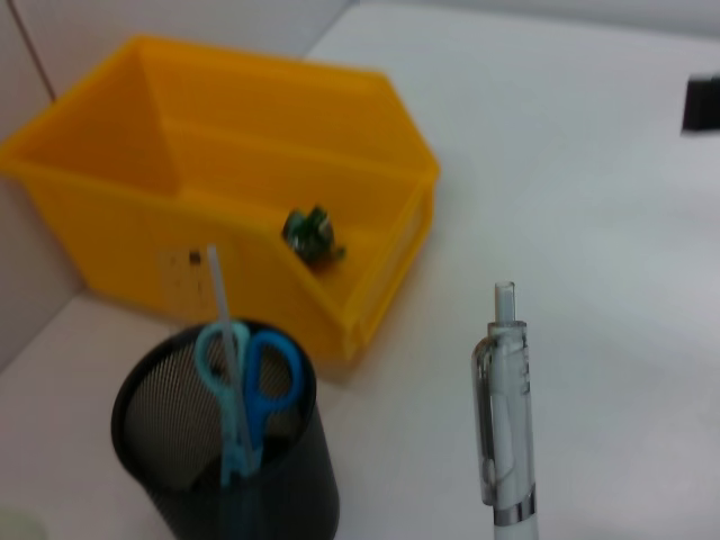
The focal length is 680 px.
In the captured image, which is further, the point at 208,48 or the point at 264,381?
the point at 208,48

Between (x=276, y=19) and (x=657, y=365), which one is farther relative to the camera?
(x=276, y=19)

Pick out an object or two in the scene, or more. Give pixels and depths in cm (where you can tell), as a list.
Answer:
- bin [226, 214]: 33.1 cm
- holder [231, 461]: 29.6 cm
- scissors handles [250, 377]: 29.2 cm
- pen barrel [505, 416]

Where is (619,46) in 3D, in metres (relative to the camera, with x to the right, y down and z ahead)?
(0.235, -0.199, 0.608)

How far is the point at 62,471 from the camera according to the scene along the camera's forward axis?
381mm

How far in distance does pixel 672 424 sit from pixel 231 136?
323mm

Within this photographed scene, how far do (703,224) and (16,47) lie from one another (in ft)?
1.42

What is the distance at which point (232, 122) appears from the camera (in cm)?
46.1

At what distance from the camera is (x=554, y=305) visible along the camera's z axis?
1.383ft

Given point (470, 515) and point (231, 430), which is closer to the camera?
point (231, 430)

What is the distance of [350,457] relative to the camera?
36.7cm

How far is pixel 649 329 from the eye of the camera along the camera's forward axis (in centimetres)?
40.2

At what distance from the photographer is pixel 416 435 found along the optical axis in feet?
1.22

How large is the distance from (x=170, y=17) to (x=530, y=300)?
315mm

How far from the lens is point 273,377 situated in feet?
1.01

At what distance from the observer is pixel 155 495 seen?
258 mm

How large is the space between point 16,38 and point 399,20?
40.1 centimetres

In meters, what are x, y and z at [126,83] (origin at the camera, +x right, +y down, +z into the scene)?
(-0.147, -0.123, 0.450)
